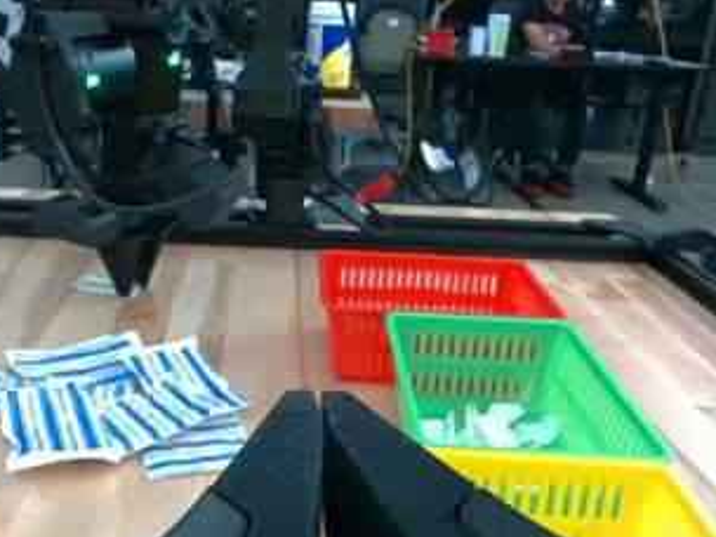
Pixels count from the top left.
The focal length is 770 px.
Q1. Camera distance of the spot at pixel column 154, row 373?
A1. roughly 18.5 in

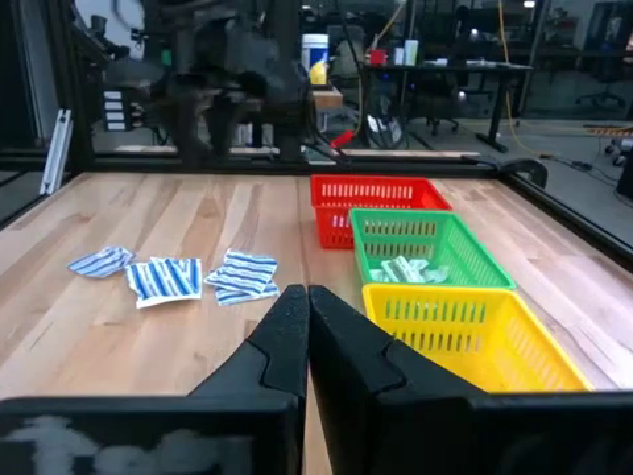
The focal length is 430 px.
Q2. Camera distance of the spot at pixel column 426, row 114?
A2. roughly 170.5 in

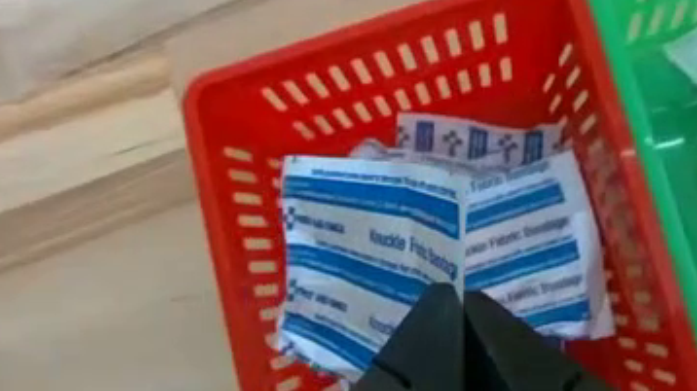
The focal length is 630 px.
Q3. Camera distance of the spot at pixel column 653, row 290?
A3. roughly 5.9 in

